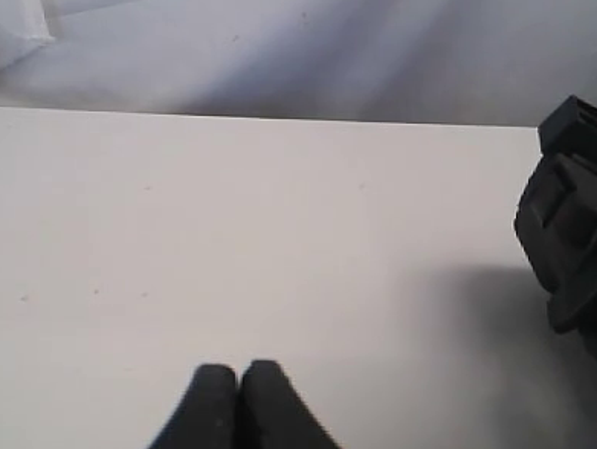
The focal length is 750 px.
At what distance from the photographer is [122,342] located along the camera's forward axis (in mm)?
409

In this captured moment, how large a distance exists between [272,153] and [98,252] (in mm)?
199

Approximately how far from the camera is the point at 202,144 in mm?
639

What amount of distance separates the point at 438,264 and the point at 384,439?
0.16m

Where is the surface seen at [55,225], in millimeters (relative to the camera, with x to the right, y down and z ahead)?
(-169, 0, 511)

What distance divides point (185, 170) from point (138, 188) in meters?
0.05

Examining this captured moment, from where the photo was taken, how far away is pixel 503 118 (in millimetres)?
892

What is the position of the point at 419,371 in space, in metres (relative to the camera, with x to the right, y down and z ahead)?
(0.064, 0.079, 0.406)

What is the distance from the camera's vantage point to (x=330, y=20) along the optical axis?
0.81m

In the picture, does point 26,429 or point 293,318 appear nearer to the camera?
point 26,429

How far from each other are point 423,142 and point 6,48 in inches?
18.28

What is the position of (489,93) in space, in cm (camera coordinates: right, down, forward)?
(21.2, -14.6, 87.5)

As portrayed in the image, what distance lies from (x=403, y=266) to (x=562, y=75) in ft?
1.57

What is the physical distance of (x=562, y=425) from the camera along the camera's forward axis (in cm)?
38.0

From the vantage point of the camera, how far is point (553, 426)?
37.9 cm

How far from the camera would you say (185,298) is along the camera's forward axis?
448 millimetres

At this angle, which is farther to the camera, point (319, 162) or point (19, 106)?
point (19, 106)

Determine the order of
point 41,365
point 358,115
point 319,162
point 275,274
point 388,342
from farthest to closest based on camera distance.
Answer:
point 358,115, point 319,162, point 275,274, point 388,342, point 41,365

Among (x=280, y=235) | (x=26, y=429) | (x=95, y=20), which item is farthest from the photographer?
(x=95, y=20)

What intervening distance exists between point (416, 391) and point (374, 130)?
13.24 inches

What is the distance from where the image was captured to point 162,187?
567mm

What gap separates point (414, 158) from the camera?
2.087 ft

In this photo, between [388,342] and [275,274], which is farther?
[275,274]
